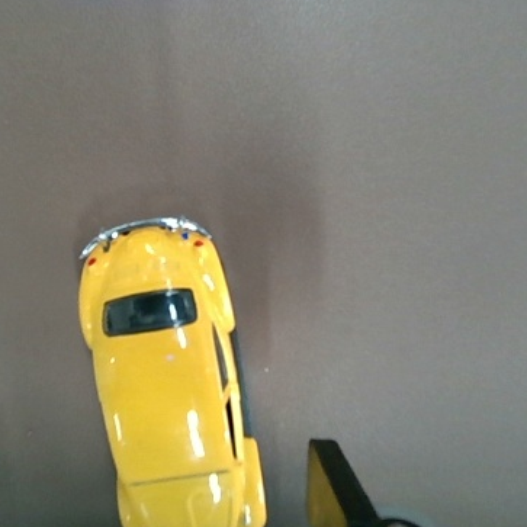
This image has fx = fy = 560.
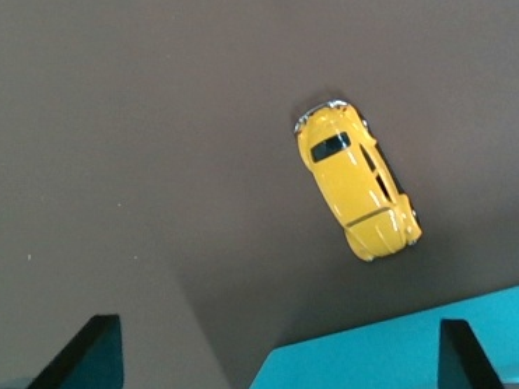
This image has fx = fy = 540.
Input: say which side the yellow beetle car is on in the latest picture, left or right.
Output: right
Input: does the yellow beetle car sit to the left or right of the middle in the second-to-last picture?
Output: left
